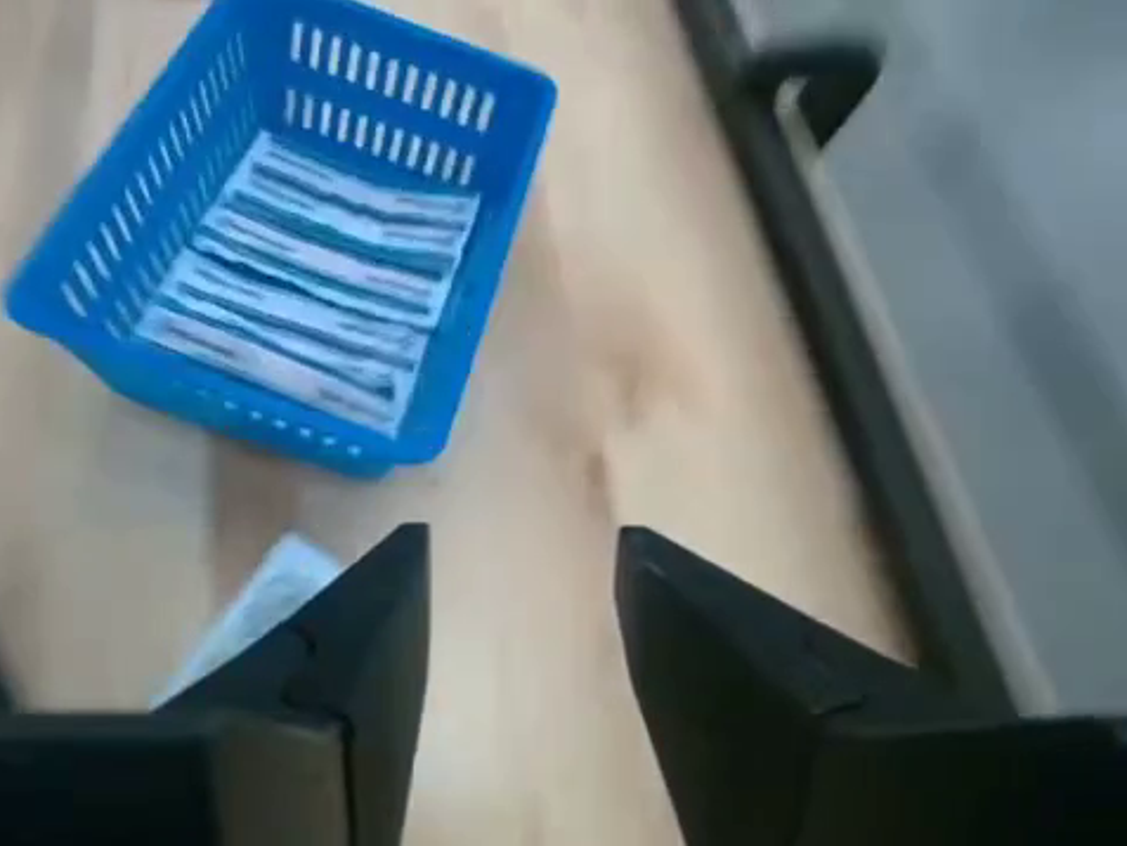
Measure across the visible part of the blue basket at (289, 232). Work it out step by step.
Real span ≈ 11.4 cm
Edges: (107, 149), (494, 294)
Span in pixels = √((494 - 107)² + (294 - 149)²) = 413 px
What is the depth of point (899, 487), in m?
0.266
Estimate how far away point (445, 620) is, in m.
0.231
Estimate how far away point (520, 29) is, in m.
0.355
